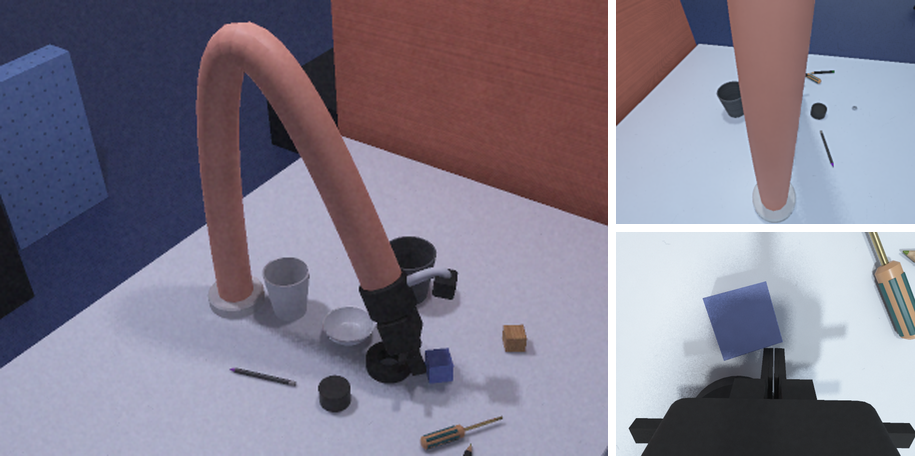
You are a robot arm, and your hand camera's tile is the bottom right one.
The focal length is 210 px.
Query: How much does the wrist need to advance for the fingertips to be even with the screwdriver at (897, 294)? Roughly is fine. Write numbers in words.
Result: four centimetres
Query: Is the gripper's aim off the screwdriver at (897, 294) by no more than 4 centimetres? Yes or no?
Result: no
